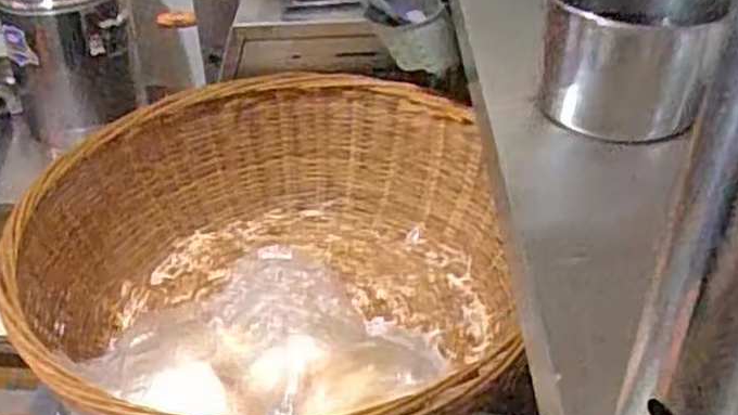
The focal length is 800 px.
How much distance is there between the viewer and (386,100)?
1.061 meters

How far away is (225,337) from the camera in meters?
0.765

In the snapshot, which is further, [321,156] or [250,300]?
[321,156]

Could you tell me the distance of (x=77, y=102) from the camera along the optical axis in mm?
1697

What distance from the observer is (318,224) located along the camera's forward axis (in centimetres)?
109.0

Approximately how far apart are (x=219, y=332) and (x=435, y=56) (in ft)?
1.411

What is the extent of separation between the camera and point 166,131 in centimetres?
105.2

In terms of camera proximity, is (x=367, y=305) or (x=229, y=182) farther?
(x=229, y=182)

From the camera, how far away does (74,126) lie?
174.4 centimetres

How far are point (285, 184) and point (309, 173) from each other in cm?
3.7

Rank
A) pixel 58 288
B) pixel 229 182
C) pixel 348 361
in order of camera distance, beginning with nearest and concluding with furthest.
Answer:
pixel 348 361
pixel 58 288
pixel 229 182

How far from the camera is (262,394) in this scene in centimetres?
69.4

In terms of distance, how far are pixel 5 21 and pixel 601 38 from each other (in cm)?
135.1

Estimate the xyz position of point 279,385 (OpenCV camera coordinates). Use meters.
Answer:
(-0.079, 0.157, 0.697)

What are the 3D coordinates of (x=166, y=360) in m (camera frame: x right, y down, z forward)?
(-0.186, 0.141, 0.717)

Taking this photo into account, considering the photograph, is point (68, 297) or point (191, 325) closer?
point (191, 325)

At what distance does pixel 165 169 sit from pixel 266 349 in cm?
41.9

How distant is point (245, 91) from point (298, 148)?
0.110 meters

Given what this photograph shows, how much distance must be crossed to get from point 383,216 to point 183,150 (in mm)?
285

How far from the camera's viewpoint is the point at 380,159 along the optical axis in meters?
1.092

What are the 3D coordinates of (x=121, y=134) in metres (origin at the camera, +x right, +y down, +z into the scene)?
(-0.316, -0.093, 0.990)

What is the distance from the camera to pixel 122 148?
101.8cm

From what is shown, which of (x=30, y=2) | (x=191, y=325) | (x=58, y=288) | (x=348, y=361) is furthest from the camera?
(x=30, y=2)
